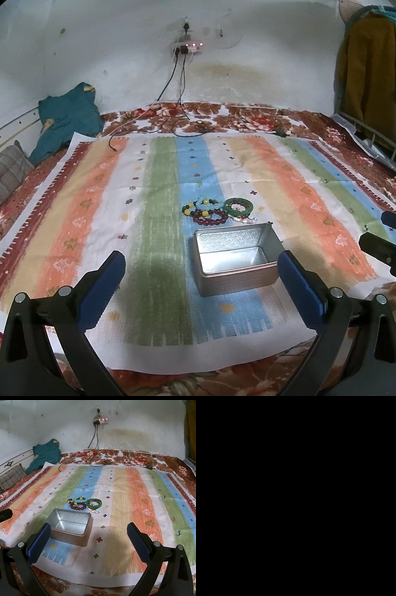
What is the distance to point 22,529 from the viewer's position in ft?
0.99

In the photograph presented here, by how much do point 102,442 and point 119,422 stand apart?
33.1 centimetres

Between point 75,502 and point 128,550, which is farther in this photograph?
point 75,502

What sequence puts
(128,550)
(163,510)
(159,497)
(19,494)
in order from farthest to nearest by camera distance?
(19,494)
(159,497)
(163,510)
(128,550)

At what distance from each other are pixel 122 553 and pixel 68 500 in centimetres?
35.0

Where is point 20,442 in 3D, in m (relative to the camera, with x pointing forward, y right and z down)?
(0.778, -0.985, -0.734)

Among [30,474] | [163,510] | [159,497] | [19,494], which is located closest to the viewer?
[163,510]

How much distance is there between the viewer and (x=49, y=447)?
1032 millimetres

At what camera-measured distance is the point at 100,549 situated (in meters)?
0.26

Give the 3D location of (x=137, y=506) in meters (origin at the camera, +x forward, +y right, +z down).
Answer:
(0.417, 0.180, 0.039)

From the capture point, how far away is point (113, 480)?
619 millimetres

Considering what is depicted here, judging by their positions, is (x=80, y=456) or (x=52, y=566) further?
(x=80, y=456)

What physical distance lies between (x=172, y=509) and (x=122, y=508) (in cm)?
27.7

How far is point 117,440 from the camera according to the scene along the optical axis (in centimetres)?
96.4

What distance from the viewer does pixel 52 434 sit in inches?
39.93

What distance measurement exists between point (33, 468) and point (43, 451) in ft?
1.09

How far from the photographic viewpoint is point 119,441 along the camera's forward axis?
0.97 metres

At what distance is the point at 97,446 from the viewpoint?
105.7cm

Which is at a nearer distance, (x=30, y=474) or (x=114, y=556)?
(x=114, y=556)

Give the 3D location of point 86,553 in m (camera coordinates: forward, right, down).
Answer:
(0.249, -0.031, 0.164)

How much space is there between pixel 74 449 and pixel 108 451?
46.3 centimetres

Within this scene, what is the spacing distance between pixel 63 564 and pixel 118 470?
73.2 cm

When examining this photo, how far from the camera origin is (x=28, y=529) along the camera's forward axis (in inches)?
12.16
